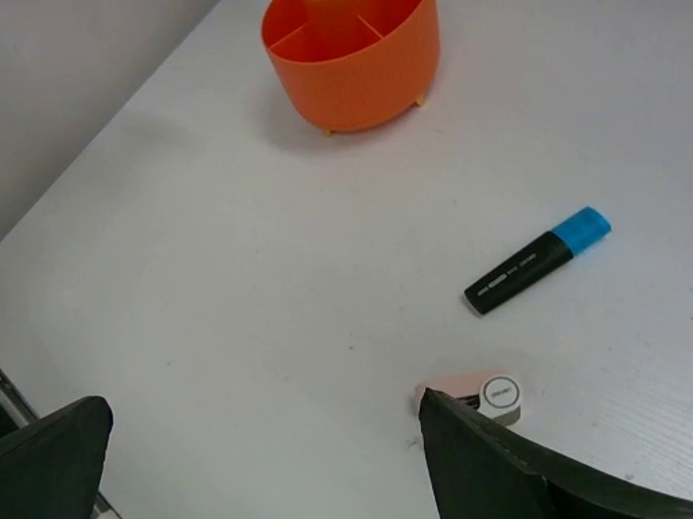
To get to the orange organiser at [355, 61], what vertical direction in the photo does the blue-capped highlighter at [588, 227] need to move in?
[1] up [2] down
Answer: 1
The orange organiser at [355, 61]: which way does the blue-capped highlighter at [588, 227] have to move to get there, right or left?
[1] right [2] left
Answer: 2
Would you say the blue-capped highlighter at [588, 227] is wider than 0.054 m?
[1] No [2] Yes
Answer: 1
